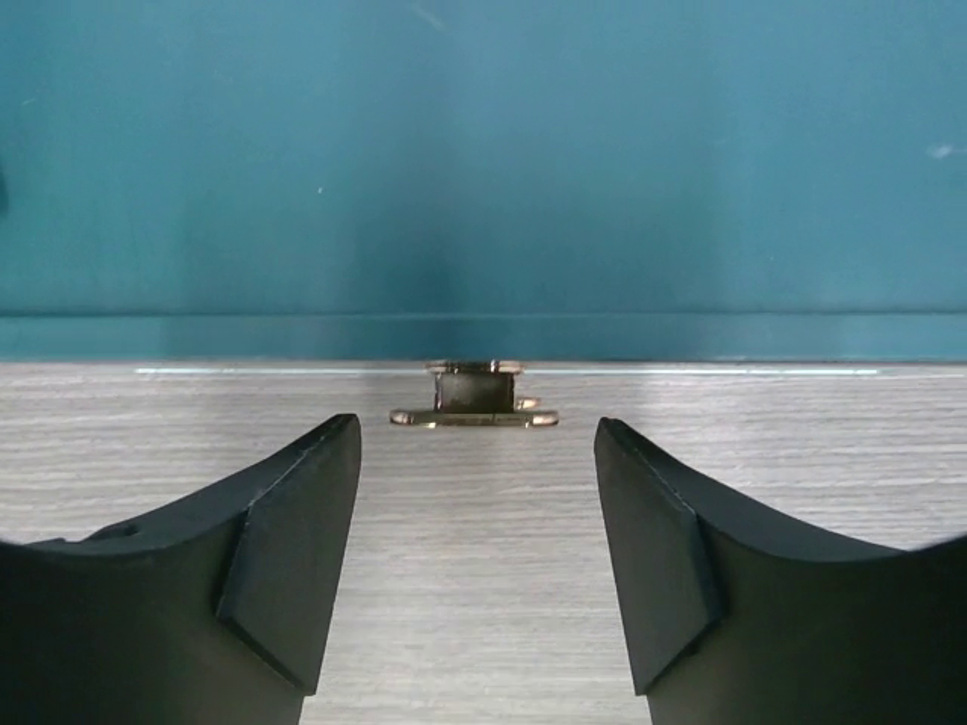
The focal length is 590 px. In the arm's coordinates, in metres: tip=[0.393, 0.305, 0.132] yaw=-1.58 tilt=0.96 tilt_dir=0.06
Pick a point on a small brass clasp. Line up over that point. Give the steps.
Small brass clasp: pixel (476, 396)
Where the gripper would land: (474, 433)
Offset right in the picture ≈ 0.003 m
Offset up in the picture ≈ 0.009 m
Picture right, in the arm's axes = (cos(yaw), sin(yaw)) = (cos(-1.58), sin(-1.58)) = (-0.009, -1.000)
Picture up, in the arm's axes = (-sin(yaw), cos(yaw)) = (1.000, -0.009)
Move = offset right × picture right + offset up × picture up = 0.003 × (-0.009, -1.000) + 0.009 × (1.000, -0.009) = (0.009, -0.003) m
Target = tip + move = (0.393, 0.305) + (0.009, -0.003) = (0.402, 0.302) m
Distance to move = √(0.009² + (-0.003)²) = 0.009 m
Already lined up (within 0.02 m)? 0.009 < 0.02, so yes
